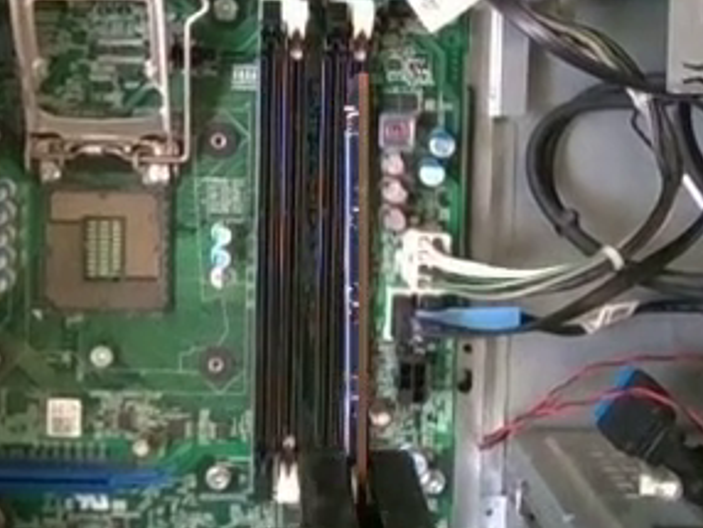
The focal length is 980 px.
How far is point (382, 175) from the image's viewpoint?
12.33 inches

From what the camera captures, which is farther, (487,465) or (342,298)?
(487,465)

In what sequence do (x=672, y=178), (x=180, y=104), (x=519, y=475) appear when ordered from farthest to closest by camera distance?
1. (x=519, y=475)
2. (x=180, y=104)
3. (x=672, y=178)

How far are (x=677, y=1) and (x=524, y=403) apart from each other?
0.147 meters

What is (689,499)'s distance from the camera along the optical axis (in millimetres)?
281

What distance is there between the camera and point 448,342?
33.2cm

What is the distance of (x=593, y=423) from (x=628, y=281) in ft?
0.233

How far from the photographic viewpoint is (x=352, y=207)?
0.310 m

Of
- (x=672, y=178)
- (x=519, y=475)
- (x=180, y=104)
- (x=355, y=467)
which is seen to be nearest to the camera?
(x=355, y=467)

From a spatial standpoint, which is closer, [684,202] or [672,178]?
[672,178]

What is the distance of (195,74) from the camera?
31.2 cm

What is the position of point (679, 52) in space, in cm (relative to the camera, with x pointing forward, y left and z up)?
(27.8, -9.3, 6.0)

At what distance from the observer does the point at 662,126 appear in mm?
289

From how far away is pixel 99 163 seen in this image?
1.029 ft

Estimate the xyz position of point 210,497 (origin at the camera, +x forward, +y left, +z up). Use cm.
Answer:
(33.6, 4.8, -7.9)

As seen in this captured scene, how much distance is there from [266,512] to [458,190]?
0.416 feet

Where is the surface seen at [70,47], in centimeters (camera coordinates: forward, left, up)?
(30.9, 9.2, 7.1)

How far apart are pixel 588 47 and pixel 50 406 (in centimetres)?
20.9

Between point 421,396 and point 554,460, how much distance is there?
4.7 centimetres

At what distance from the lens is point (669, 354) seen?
0.348 metres

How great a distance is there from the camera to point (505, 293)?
0.281 meters

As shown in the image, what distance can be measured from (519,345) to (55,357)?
0.523 ft
